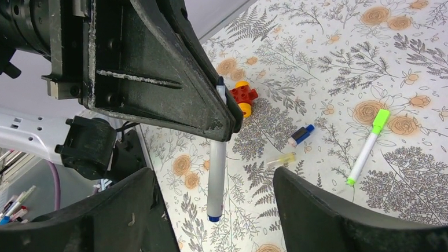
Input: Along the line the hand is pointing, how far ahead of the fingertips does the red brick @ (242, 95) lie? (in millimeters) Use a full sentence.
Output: The red brick @ (242, 95) lies ahead of the gripper tips, along the gripper axis, by 242 mm.
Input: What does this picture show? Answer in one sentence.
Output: Black robot gripper parts are seen above a surface covered in a leafy, floral pattern, with white-bodied markers and a few small colourful objects in view.
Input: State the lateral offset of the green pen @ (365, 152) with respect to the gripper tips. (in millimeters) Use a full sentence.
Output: The side-to-side move that centers the gripper on the green pen @ (365, 152) is 189 mm to the right.
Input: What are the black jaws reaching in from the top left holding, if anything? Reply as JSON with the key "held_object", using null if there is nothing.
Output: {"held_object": "white marker with a blue end"}
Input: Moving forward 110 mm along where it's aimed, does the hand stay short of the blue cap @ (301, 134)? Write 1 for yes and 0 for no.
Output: 1
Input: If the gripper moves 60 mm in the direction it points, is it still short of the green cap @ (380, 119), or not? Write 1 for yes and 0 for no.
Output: 1
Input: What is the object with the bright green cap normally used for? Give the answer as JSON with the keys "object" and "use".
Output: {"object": "marker", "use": "writing or drawing"}
